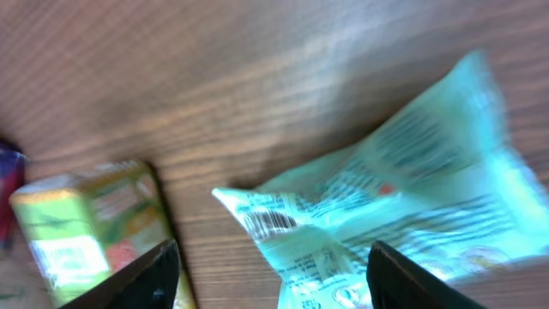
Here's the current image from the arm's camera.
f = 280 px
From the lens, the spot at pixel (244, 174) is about 0.153 metres away.
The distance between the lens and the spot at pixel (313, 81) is 0.130 metres.
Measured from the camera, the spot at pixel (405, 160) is 0.106 metres away.
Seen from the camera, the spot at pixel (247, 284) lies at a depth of 0.171 metres.
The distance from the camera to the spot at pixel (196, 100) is 0.152 metres.
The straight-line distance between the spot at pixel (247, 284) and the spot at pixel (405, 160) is 0.121 metres.
